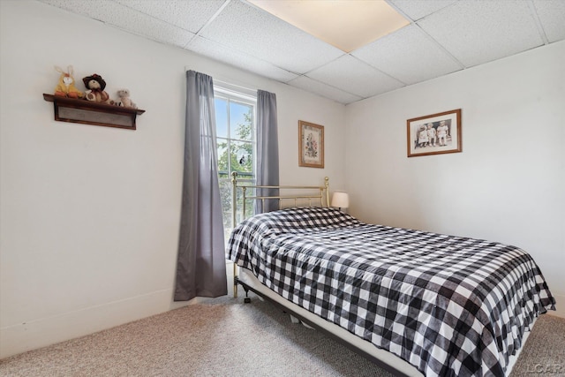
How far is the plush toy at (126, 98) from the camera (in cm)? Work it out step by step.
Opposite edges: (122, 89), (132, 108)
Real size ≈ 17.6 cm
Size in pixels = sqrt((132 - 122)^2 + (108 - 89)^2) = 21 px
Focal length ≈ 260 px
Depth = focal length * real size / size in pixels = 260 * 17.6 / 21 = 217.9 cm
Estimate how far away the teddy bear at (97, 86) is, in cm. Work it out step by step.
Opposite edges: (96, 73), (96, 102)
Real size ≈ 21.5 cm
Size in pixels = 102 - 73 = 29 px
Depth = focal length * real size / size in pixels = 260 * 21.5 / 29 = 192.8 cm
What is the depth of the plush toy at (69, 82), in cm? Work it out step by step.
Opposite edges: (69, 65), (69, 98)
Real size ≈ 23.3 cm
Size in pixels = 98 - 65 = 33 px
Depth = focal length * real size / size in pixels = 260 * 23.3 / 33 = 183.6 cm
